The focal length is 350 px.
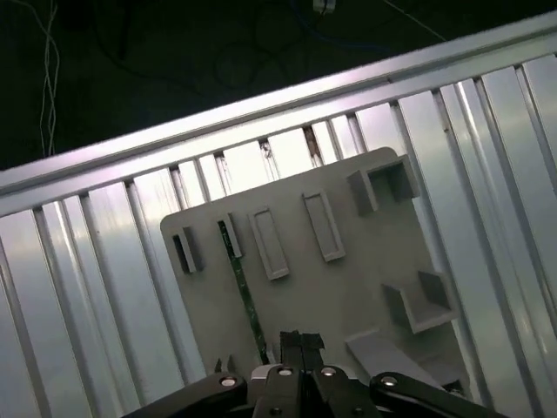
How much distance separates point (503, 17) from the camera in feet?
3.82

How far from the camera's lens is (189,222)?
285mm

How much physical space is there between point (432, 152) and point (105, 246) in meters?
0.29

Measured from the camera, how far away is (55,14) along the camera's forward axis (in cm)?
112.4

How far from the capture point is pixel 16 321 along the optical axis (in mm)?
286

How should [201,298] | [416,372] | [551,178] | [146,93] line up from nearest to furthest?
[416,372] < [201,298] < [551,178] < [146,93]

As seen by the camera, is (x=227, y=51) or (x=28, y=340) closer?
(x=28, y=340)

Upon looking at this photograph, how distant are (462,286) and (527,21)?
9.65 inches

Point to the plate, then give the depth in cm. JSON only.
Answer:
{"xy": [365, 288], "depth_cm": 28.6}

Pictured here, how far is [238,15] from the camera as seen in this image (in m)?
1.14

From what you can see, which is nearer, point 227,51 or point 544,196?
point 544,196

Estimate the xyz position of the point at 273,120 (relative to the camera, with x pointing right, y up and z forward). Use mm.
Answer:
(-3, 81, 298)

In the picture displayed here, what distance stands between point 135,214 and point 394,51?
1.14 metres

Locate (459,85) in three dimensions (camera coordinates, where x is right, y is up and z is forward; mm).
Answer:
(163, 115, 305)

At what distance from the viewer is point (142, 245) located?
0.29 meters

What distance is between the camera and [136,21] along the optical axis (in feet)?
3.70

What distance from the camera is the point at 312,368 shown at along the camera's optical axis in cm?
12.5

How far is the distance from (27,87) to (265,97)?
1.19 metres
